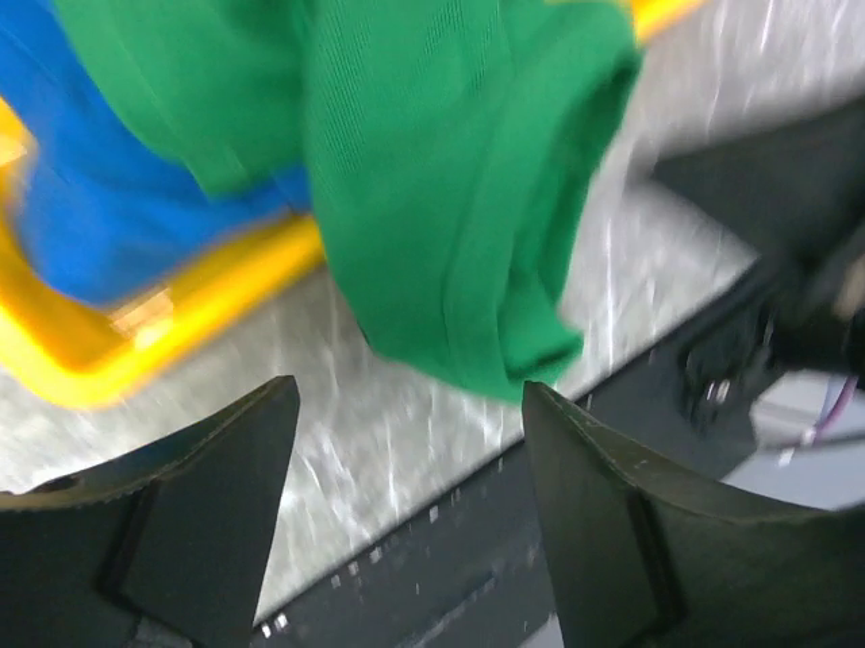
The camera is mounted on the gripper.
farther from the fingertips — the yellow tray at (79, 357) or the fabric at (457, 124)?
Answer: yellow tray
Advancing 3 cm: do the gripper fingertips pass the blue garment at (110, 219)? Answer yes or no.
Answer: no
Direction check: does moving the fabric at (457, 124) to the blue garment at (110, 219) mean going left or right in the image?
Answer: left
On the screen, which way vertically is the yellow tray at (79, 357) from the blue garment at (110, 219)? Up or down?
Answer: down
